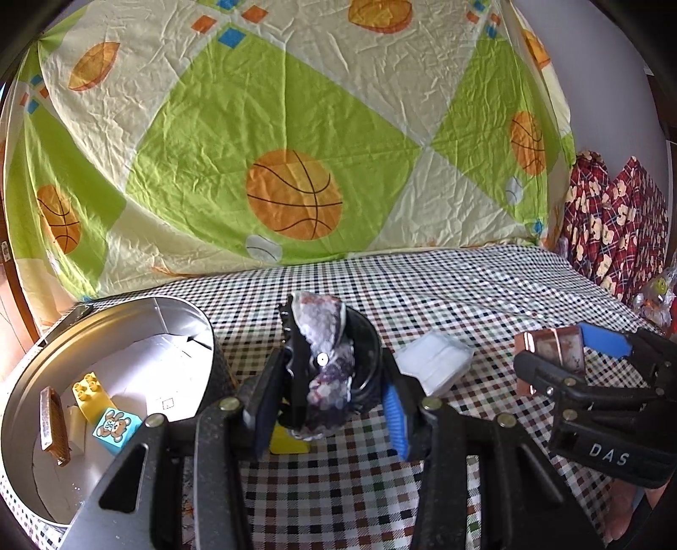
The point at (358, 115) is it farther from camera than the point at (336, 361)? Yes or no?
yes
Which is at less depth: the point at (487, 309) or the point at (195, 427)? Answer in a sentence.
That would be the point at (195, 427).
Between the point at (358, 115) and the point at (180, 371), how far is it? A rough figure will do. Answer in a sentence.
My estimate is 44 cm.
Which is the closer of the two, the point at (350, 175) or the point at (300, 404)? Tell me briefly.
Going with the point at (300, 404).
